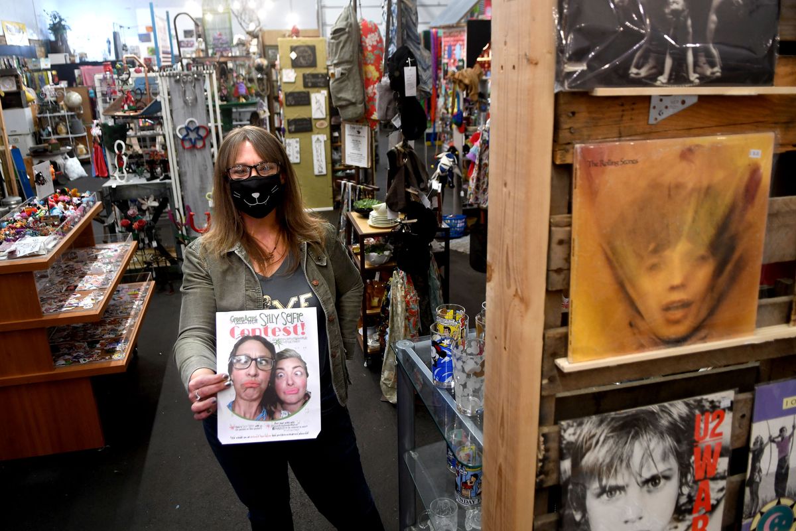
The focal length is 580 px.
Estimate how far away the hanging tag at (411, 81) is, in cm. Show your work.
Opposite edges: (410, 66), (411, 96)
Actual span: about 17.4 cm
Span in the image = sqrt((411 - 410)^2 + (96 - 66)^2) = 30 px
Depth = focal length * actual span / span in the image = 580 * 17.4 / 30 = 336.4 cm
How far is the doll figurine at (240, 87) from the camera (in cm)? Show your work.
Opposite edges: (241, 75), (240, 102)
Actual span: about 39.0 cm
Span in the image = sqrt((241 - 240)^2 + (102 - 75)^2) = 27 px
Depth = focal length * actual span / span in the image = 580 * 39.0 / 27 = 837.8 cm
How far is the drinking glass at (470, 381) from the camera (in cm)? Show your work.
Opposite edges: (469, 337), (469, 416)
Actual span: about 22.2 cm
Span in the image = 416 - 337 = 79 px
Depth = focal length * actual span / span in the image = 580 * 22.2 / 79 = 163.0 cm
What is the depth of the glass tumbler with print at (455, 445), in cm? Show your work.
Opposite edges: (463, 429), (448, 470)
Actual span: about 12.3 cm
Span in the image = sqrt((463 - 448)^2 + (470 - 429)^2) = 44 px
Depth = focal length * actual span / span in the image = 580 * 12.3 / 44 = 162.1 cm
